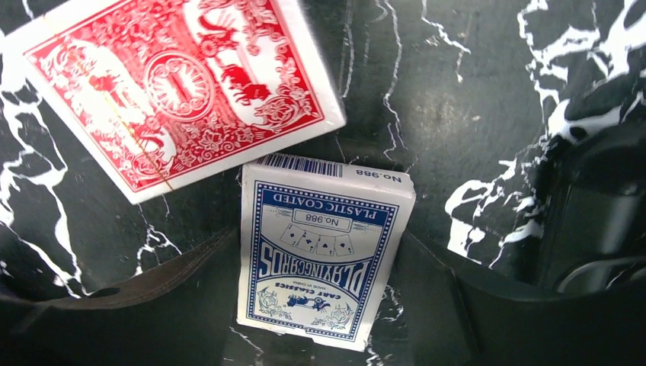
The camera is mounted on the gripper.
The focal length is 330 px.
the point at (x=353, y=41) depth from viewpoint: 115mm
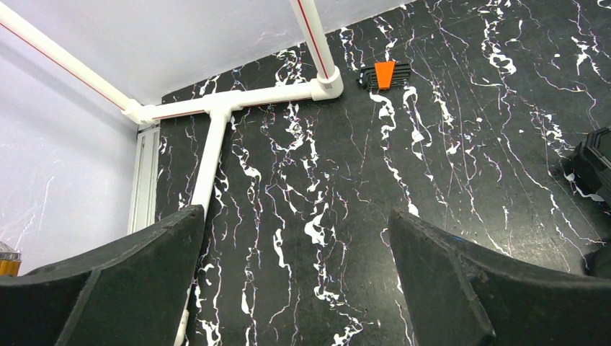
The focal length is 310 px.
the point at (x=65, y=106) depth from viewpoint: 510mm
